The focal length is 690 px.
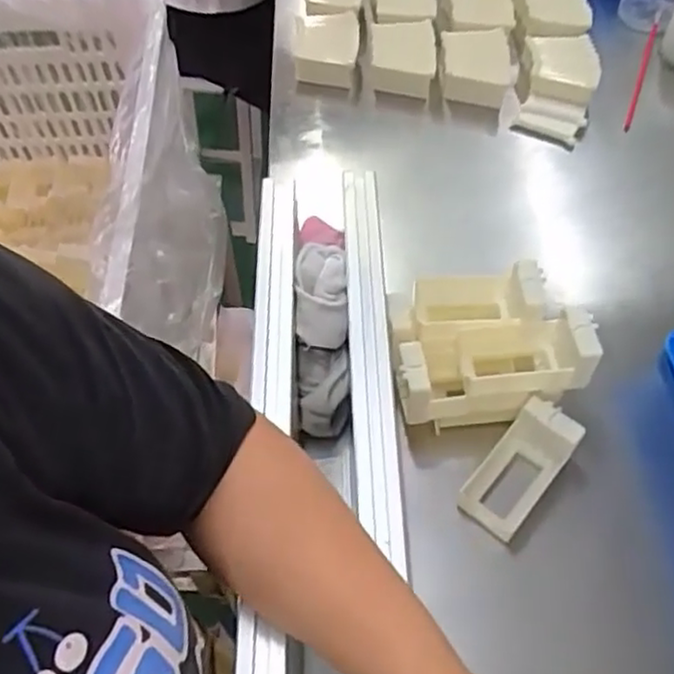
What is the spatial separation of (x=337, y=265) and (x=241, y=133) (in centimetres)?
143.0

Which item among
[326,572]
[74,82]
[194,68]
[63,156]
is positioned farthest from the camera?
[194,68]

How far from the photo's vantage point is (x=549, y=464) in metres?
0.579

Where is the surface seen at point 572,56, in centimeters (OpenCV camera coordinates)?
(30.4, -36.3, 88.8)

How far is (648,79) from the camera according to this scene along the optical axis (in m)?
0.937

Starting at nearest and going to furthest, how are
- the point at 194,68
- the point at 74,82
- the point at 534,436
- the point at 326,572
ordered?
the point at 326,572 < the point at 534,436 < the point at 74,82 < the point at 194,68

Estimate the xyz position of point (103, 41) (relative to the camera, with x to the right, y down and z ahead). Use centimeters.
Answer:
(-27.8, -35.2, 80.7)

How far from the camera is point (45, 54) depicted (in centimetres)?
82.4

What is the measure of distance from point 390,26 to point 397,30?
15 millimetres

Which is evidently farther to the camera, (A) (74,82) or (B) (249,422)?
(A) (74,82)

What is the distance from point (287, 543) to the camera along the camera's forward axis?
1.172 ft

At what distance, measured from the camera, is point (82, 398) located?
0.265m

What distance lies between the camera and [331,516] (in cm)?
36.7

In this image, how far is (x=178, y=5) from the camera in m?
1.302

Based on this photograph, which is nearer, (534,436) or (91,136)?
(534,436)

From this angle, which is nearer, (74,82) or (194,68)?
(74,82)

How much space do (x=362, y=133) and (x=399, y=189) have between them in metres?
0.101

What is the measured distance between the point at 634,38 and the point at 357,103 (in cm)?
42.7

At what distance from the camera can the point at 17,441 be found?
0.772 ft

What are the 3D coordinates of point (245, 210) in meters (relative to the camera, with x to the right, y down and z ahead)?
(-0.248, -0.345, 1.857)

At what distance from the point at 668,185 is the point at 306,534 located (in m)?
0.966

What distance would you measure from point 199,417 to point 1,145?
0.779 meters

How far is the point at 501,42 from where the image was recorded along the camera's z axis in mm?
879
